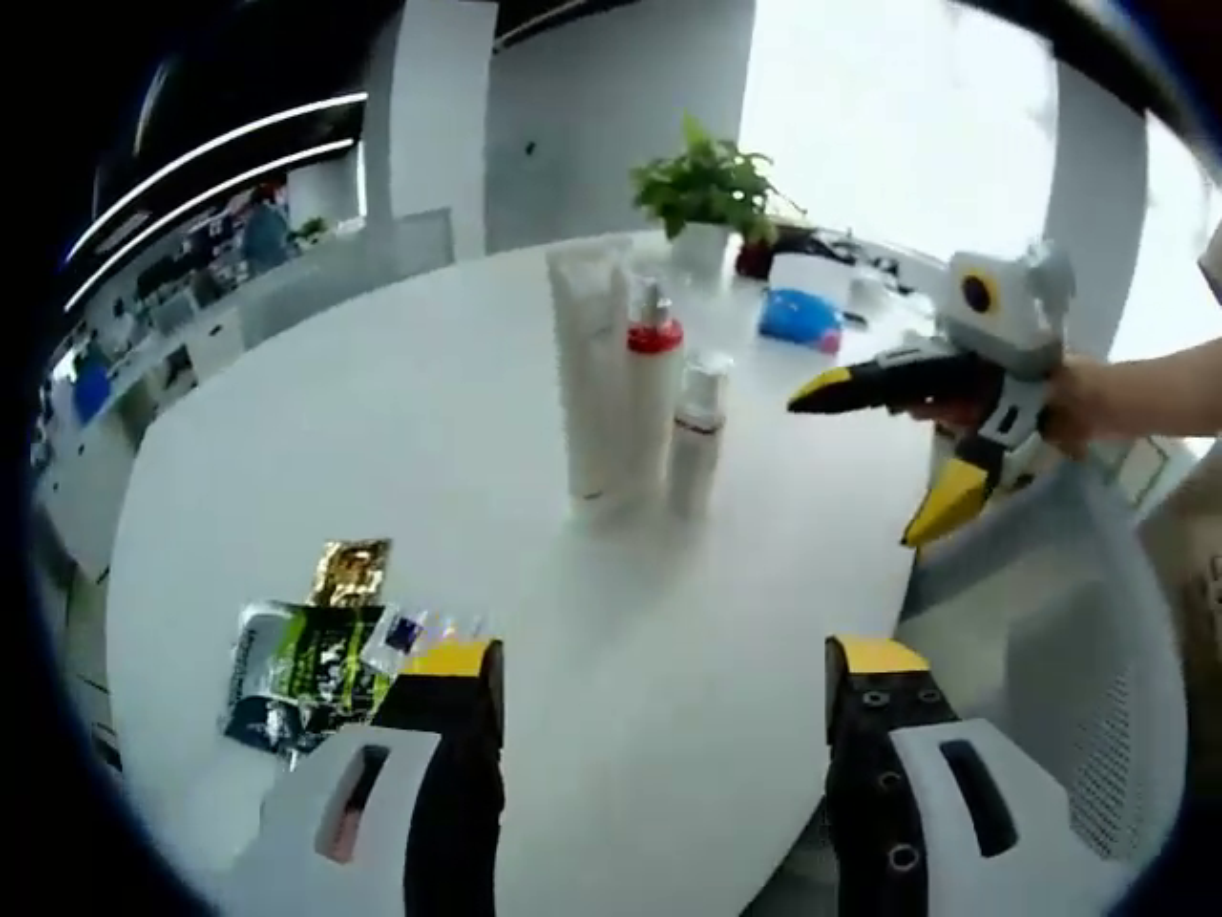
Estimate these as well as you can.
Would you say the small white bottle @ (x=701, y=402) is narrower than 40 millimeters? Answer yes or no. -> yes
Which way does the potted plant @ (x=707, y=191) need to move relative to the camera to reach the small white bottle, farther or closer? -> closer
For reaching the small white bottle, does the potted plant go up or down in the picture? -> down
